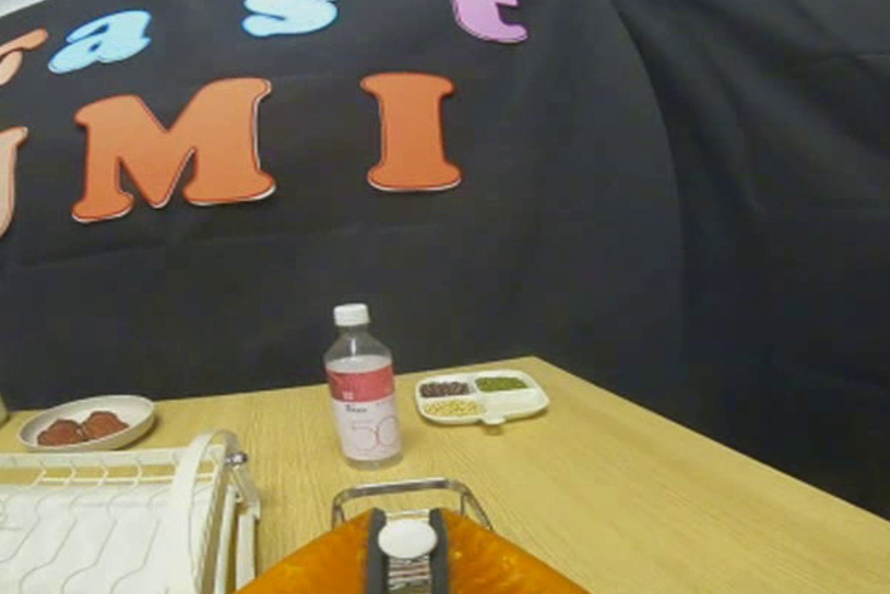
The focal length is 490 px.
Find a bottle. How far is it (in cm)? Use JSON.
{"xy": [356, 356], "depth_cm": 43.3}
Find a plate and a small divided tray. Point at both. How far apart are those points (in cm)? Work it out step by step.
Plate: pixel (137, 405), depth ≈ 61.3 cm
Small divided tray: pixel (488, 401), depth ≈ 57.8 cm
Offset in the image plane ≈ 47.4 cm
Depth offset = 61.3 − 57.8 = 3.5 cm
Straight-line distance = √(offset in the image plane² + depth offset²) = √(47.4² + 3.5²) = 47.5 cm
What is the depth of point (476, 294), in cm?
79.2
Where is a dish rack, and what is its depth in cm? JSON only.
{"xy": [52, 542], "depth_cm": 29.7}
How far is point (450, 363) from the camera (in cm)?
81.0
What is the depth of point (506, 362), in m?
0.785
